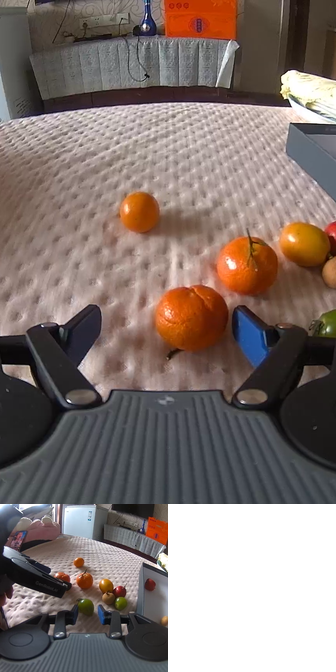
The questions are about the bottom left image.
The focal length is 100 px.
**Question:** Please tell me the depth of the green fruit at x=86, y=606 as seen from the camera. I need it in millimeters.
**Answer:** 150 mm

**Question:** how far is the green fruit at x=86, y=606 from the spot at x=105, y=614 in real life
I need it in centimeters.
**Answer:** 5.5 cm

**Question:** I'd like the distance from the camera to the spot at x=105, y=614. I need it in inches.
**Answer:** 3.9 in

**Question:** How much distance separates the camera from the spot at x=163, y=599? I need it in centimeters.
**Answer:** 20.8 cm

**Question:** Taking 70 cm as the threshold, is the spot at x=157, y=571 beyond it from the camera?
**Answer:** No

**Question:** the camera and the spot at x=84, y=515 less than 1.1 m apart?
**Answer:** No

